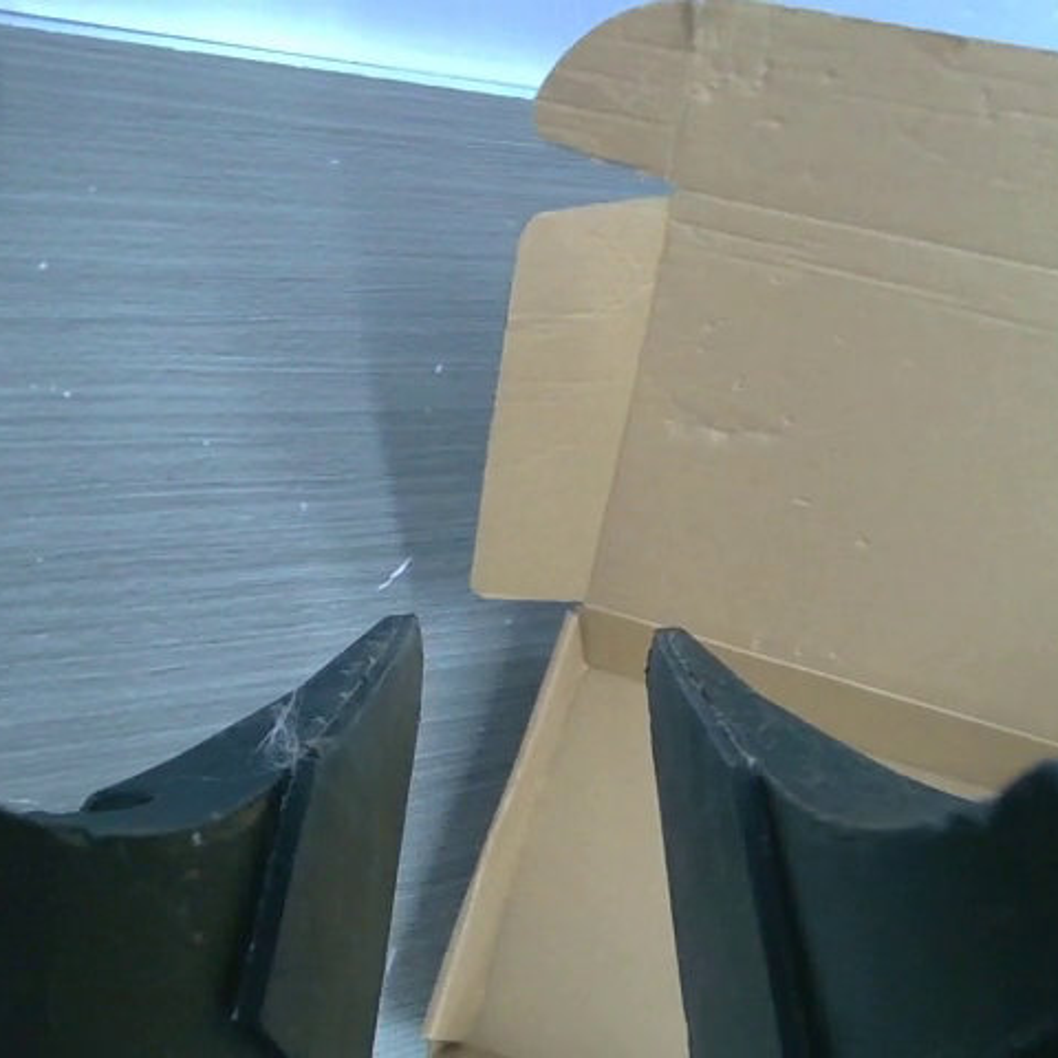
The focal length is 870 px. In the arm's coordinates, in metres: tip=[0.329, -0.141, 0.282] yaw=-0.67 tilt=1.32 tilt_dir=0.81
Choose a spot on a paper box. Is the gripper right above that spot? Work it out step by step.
Paper box: at (873, 408)
Spot straight below the gripper: (321, 801)
Offset right in the picture ≈ 0.152 m
Offset up in the picture ≈ 0.118 m
Picture right, in the arm's axes = (cos(yaw), sin(yaw)) = (cos(-0.67), sin(-0.67)) = (0.784, -0.621)
Picture up, in the arm's axes = (-sin(yaw), cos(yaw)) = (0.621, 0.784)
Move = offset right * picture right + offset up * picture up = 0.152 * (0.784, -0.621) + 0.118 * (0.621, 0.784) = (0.192, -0.002) m
New position = tip + move = (0.329, -0.141) + (0.192, -0.002) = (0.521, -0.143) m
Length of the move = sqrt(0.192^2 + (-0.002)^2) = 0.192 m
Lined up (within 0.02 m)? 0.192 >= 0.02, so no
